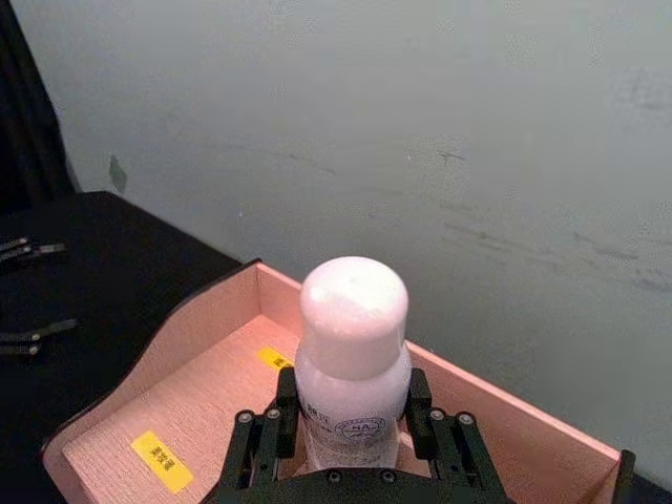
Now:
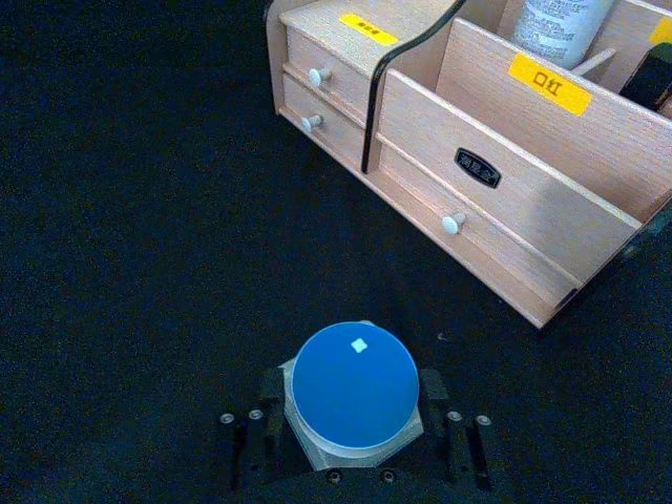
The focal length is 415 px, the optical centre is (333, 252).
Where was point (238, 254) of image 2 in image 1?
out of view
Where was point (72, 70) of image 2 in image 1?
out of view
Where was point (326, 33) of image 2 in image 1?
[109, 478]
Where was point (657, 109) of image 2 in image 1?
out of view
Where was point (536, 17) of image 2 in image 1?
hidden
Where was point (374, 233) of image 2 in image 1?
out of view
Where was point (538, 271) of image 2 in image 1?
out of view
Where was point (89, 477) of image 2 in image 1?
out of view
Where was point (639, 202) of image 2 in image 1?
out of view
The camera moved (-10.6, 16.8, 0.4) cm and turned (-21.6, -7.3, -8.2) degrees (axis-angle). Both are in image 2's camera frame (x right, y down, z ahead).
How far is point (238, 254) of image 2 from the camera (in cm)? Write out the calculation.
Match in image 1: out of view, so can't triangulate
Depth ≈ 27.5 cm
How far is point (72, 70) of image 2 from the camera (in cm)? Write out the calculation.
Match in image 1: out of view, so can't triangulate
Depth ≈ 39.3 cm
